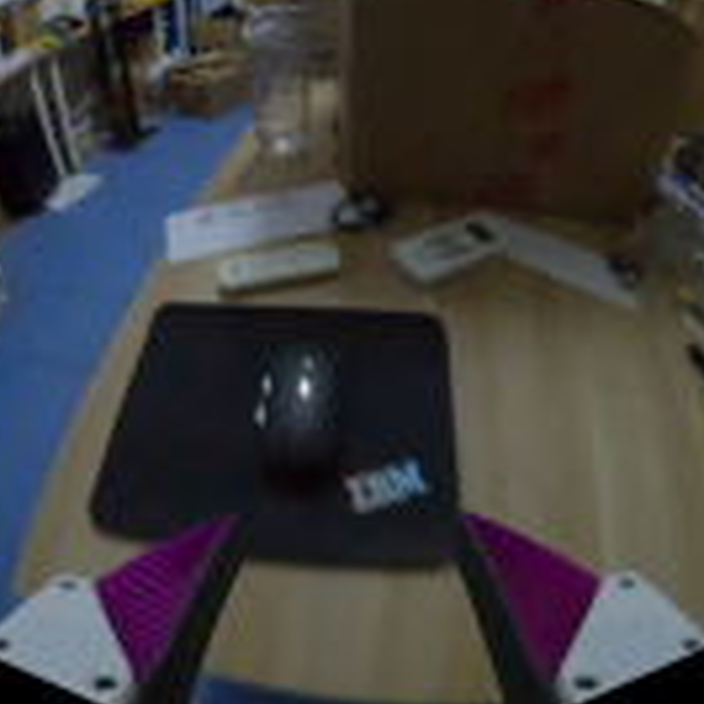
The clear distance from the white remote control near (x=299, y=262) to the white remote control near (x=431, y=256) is 0.053 m.
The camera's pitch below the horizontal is 51°.
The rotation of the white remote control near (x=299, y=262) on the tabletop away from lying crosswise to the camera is 17°.
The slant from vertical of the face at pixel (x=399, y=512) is 90°.
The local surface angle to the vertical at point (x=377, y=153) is 1°.
